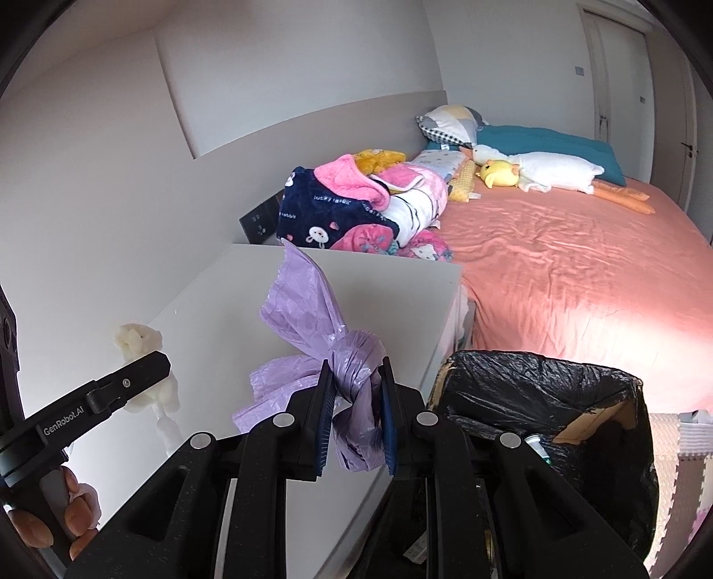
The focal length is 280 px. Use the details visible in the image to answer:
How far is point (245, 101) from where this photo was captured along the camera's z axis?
1.614 ft

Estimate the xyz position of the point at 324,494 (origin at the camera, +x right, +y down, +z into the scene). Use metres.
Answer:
(-0.026, 0.155, 0.178)

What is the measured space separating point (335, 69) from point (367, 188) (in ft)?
2.03

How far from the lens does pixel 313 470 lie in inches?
2.48

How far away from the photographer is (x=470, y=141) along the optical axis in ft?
4.50

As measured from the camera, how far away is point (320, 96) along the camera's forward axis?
700 millimetres

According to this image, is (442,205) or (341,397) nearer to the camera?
(341,397)

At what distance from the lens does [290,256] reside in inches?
6.39

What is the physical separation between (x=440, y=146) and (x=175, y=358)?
182.0cm

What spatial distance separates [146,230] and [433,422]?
0.55 meters

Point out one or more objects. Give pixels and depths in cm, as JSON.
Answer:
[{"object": "salmon sheet", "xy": [579, 276], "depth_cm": 62.8}, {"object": "dark socket panel", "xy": [261, 225], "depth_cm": 63.2}, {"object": "crumpled purple plastic bag", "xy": [312, 330], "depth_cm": 14.5}, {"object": "black bag", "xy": [544, 401], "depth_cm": 31.6}]

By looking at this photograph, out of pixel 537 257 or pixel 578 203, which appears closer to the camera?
pixel 537 257

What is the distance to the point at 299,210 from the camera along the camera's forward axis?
591mm

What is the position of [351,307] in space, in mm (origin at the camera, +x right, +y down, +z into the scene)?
(-7, 9, 330)

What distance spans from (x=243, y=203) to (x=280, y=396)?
576mm

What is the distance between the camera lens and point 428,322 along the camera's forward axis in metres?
0.29

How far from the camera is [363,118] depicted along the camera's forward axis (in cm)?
93.2

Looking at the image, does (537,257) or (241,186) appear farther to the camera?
(537,257)
